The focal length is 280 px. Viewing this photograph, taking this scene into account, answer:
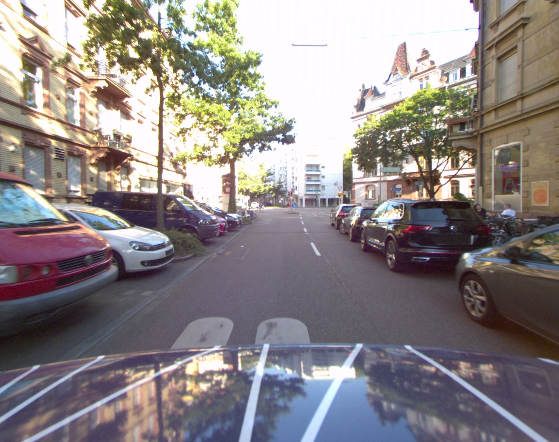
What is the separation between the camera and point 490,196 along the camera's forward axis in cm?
1271

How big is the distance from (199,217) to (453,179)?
1515 inches

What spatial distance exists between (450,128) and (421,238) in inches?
482

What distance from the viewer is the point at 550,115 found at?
9.84 meters

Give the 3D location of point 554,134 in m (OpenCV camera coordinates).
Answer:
(9.39, -2.98, 9.77)

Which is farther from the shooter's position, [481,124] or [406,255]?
[481,124]

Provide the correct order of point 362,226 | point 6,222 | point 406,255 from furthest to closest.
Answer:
1. point 362,226
2. point 406,255
3. point 6,222

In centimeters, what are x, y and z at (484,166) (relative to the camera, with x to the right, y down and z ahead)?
(935, -252, 1297)

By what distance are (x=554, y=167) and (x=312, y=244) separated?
8.68 metres

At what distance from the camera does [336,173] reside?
79805 millimetres

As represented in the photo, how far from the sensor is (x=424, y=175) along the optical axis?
39642mm

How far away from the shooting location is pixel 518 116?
35.9 ft

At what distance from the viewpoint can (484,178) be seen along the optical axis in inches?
513

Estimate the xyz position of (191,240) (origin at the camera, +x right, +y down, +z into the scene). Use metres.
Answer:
(-2.83, 0.59, 8.66)

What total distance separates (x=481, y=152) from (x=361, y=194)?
3750 centimetres

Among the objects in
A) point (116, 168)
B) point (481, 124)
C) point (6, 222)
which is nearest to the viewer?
point (6, 222)

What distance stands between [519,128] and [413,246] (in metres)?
9.61

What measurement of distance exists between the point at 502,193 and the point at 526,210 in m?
2.00

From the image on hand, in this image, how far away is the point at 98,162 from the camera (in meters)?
15.0

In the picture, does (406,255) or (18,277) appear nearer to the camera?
(18,277)

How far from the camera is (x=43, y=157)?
11.8 m

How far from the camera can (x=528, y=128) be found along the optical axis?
35.0ft
